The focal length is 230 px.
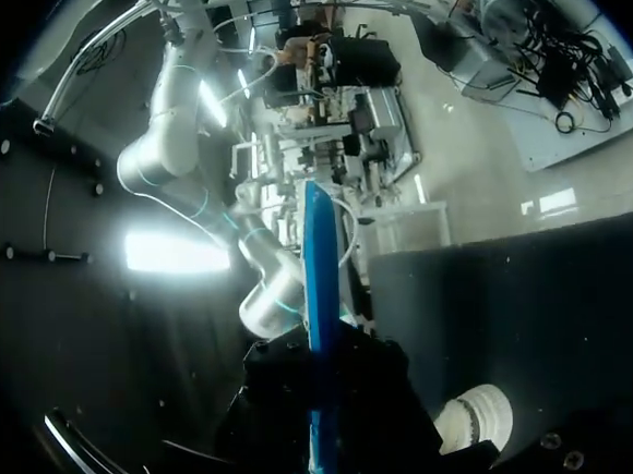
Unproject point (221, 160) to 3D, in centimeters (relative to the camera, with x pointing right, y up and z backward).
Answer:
(-236.2, 188.4, -513.2)

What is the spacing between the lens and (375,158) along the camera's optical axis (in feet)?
7.029

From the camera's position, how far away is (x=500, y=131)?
2.323ft

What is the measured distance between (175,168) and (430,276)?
1.546 feet

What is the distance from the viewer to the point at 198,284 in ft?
12.120

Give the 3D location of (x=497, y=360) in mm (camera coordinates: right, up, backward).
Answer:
(172, -118, -146)

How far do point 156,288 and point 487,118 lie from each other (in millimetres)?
3823

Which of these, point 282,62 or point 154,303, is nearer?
point 282,62

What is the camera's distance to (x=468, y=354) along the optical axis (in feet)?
0.646

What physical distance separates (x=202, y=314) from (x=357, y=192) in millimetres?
3428

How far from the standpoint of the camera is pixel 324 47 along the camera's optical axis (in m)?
1.592

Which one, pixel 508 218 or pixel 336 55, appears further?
pixel 336 55

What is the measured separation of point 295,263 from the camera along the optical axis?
44.1cm

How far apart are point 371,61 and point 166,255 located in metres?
2.836

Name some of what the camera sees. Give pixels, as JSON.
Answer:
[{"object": "insole", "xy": [318, 320]}]

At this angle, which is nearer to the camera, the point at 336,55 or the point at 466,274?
the point at 466,274

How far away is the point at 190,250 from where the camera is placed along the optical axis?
9.015 feet

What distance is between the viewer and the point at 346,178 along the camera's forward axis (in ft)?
10.936
